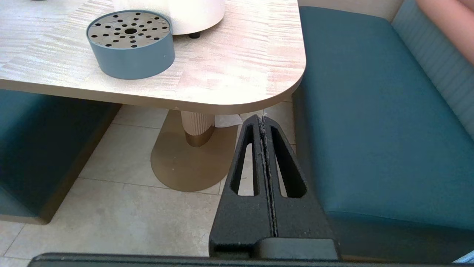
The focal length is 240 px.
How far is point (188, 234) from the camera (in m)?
0.934
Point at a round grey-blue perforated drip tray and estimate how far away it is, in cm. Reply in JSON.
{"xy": [129, 34], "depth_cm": 35.4}
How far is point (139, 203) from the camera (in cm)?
100.2
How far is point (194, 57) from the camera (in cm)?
40.6
